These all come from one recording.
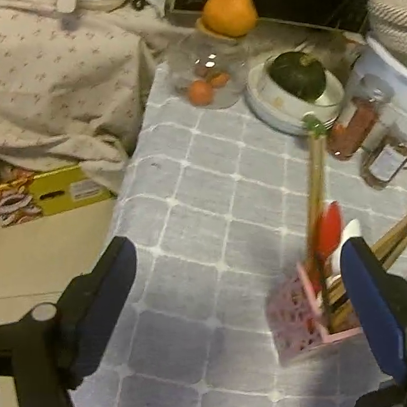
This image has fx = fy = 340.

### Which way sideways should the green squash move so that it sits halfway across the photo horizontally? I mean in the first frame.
left

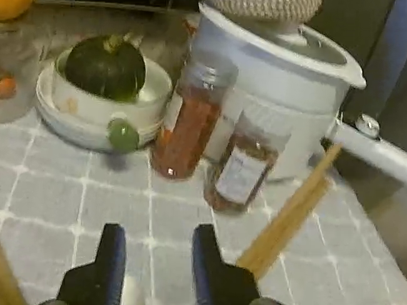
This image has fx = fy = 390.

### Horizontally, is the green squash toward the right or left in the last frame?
left

